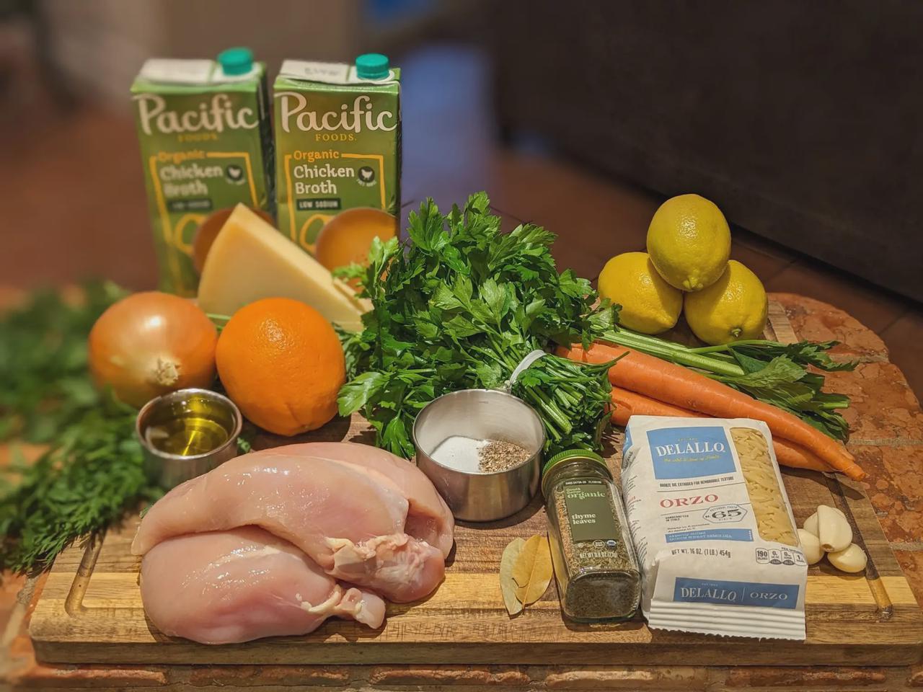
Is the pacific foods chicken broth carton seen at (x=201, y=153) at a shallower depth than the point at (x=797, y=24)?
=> No.
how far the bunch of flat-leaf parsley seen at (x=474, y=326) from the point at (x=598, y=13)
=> 240 millimetres
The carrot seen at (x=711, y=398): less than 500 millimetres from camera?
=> No.
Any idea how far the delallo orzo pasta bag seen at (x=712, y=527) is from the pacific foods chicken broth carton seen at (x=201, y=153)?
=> Estimated: 459 millimetres.
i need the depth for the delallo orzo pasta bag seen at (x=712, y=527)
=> Maybe 796 millimetres.
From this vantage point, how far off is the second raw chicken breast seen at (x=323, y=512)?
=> The depth is 796 millimetres.
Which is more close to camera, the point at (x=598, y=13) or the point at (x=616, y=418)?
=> The point at (x=598, y=13) is closest.
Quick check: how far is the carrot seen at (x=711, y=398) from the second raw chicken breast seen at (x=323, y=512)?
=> I get 292 millimetres.
